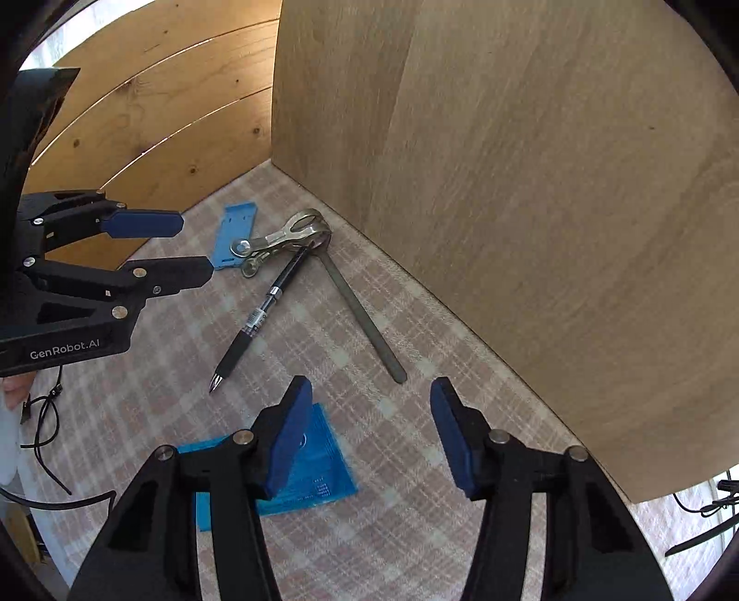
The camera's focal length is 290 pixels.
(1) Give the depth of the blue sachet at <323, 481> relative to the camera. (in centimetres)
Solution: That's 15 centimetres.
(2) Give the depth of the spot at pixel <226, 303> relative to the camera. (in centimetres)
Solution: That's 21 centimetres.
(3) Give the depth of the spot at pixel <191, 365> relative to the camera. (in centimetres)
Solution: That's 18 centimetres.
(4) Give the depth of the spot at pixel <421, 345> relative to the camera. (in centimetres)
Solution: That's 20 centimetres.
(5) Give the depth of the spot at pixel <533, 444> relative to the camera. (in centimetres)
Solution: That's 16 centimetres.
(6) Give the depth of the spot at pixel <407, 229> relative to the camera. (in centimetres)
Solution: That's 20 centimetres.
